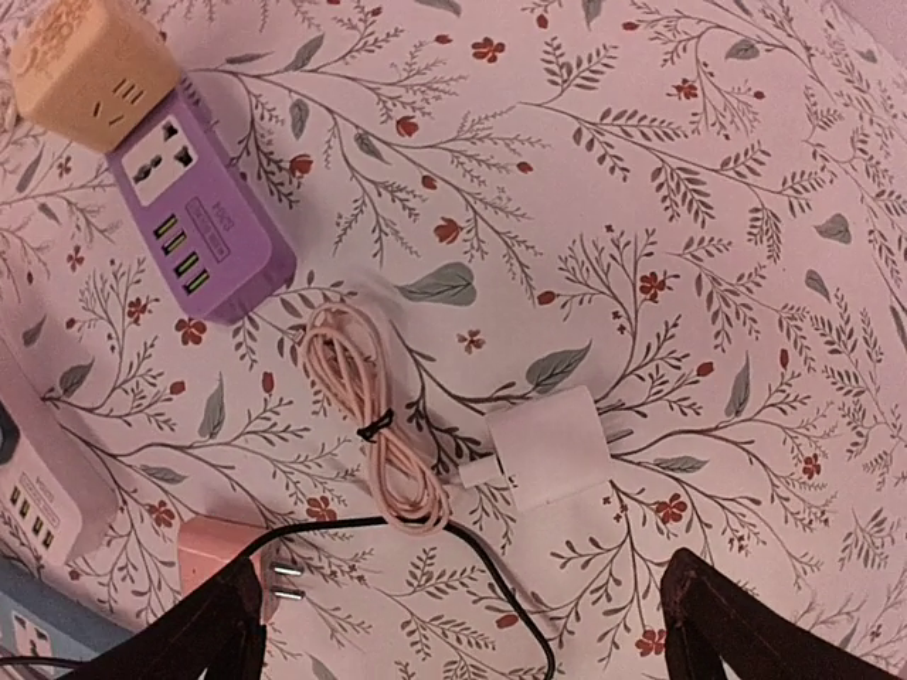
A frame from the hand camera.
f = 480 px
Is the lavender adapter less or more of a hazard to an arm working on the right side of the view than to one on the left?
less
When the lavender adapter is dragged toward the photo's centre, which side of it trails, left or right?
left
Of the two sideways gaps around the white power strip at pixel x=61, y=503, is the gap to the left border the smaller one?
yes
